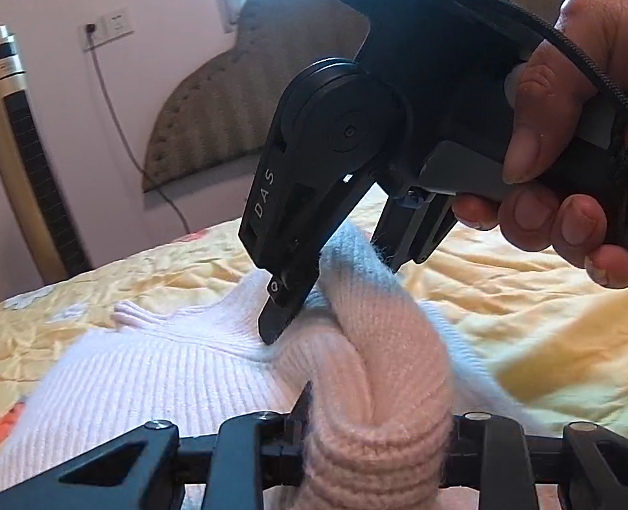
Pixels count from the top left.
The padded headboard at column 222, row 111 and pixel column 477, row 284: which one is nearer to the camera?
Pixel column 477, row 284 is nearer the lens.

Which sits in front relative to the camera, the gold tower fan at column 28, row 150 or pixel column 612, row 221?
Going with pixel column 612, row 221.

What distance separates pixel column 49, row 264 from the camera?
Close to 96cm.

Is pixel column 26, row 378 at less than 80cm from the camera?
Yes

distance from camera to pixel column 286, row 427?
Depth: 10cm.

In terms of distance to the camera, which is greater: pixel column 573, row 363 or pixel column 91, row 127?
It would be pixel column 91, row 127.

